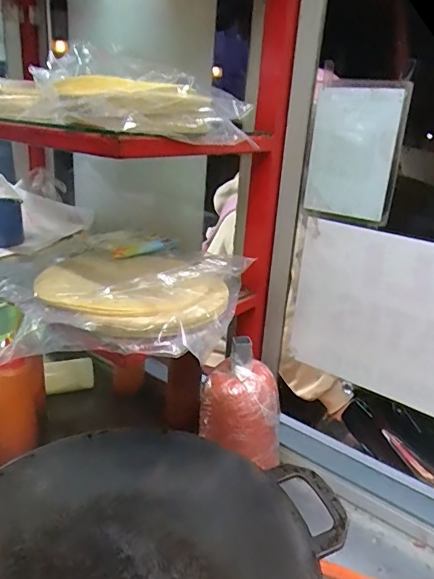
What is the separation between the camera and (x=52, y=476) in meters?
0.481

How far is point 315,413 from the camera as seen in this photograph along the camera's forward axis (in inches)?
53.57

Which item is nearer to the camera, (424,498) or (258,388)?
(258,388)

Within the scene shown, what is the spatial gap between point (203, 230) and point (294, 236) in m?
0.802

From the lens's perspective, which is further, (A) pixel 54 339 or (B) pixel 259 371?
(B) pixel 259 371

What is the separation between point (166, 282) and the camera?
21.94 inches

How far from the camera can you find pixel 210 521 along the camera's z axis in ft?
1.476

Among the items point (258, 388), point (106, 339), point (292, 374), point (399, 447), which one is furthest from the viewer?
point (292, 374)

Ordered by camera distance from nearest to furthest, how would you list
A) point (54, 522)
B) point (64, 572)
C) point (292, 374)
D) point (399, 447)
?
point (64, 572) → point (54, 522) → point (399, 447) → point (292, 374)

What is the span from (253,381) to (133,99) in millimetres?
386

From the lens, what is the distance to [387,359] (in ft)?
1.931

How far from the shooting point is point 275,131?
1.973 ft

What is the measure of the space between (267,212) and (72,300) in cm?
29.3

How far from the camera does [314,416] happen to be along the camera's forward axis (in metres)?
1.362

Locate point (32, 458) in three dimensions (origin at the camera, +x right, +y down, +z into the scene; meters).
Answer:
(-0.200, 0.183, 0.499)

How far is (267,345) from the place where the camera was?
2.290 feet

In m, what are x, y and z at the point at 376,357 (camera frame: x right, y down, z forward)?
(0.207, 0.089, 0.598)

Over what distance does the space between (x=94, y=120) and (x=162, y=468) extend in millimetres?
366

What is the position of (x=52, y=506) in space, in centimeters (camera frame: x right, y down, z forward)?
(-16.1, 21.2, 45.0)

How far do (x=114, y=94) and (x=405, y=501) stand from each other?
0.686 m

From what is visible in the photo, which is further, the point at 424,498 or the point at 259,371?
the point at 424,498

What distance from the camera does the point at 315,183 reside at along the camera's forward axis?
61.1cm

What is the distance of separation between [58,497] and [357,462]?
50.5 centimetres
